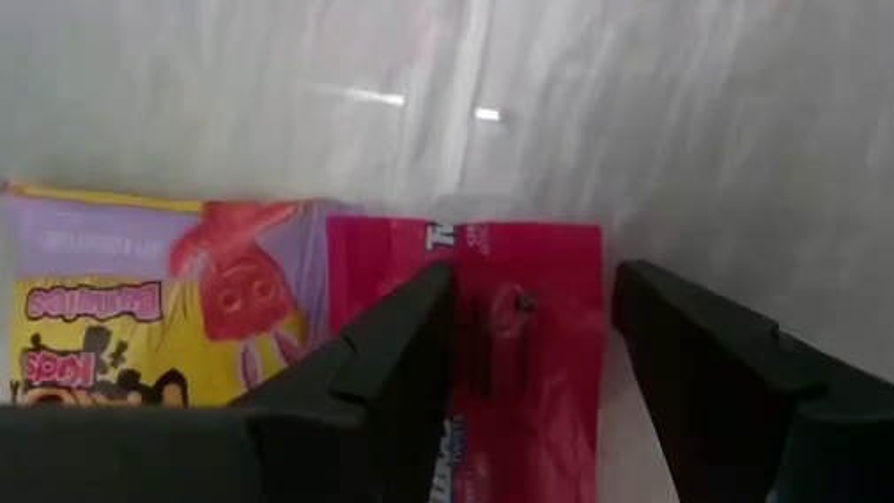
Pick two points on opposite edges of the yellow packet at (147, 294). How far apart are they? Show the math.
True size ≈ 5.2 cm
Opposite edges: (13, 293), (328, 297)
Size in pixels = √((328 - 13)² + (297 - 293)²) = 315 px
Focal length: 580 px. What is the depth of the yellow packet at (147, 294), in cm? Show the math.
Distance from the camera = focal length × true size / size in pixels = 580 × 5.2 / 315 = 9.6 cm
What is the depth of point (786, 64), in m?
0.090
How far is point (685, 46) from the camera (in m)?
0.092
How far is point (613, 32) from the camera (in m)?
0.094
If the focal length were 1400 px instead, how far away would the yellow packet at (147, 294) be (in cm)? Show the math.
Distance from the camera = focal length × true size / size in pixels = 1400 × 5.2 / 315 = 23.1 cm
